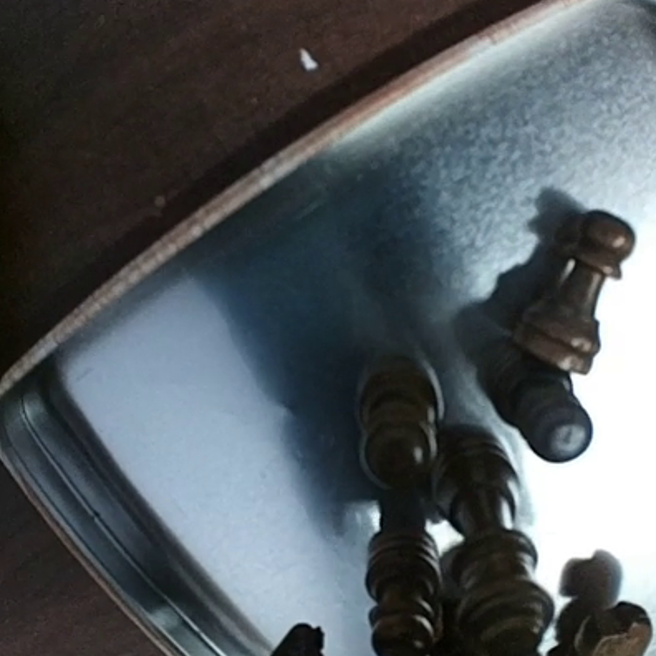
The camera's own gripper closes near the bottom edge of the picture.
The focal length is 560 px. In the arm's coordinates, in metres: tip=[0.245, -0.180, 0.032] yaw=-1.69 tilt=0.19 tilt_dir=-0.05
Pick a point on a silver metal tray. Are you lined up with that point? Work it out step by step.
Silver metal tray: at (178, 428)
Spot straight below the gripper: (406, 651)
Gap right in the image ≈ -0.047 m
Gap up in the image ≈ 0.035 m
Image right, in the arm's axes = (cos(yaw), sin(yaw)) = (cos(-1.69), sin(-1.69)) = (-0.119, -0.993)
Image up, in the arm's axes = (-sin(yaw), cos(yaw)) = (0.993, -0.119)
Move = gap right × image right + gap up × image up = -0.047 × (-0.119, -0.993) + 0.035 × (0.993, -0.119) = (0.040, 0.043) m
Target = tip + move = (0.245, -0.180) + (0.040, 0.043) = (0.285, -0.137) m
Length of the move = √(0.040² + 0.043²) = 0.059 m
Lined up (within 0.02 m)? 0.059 ≥ 0.02, so no
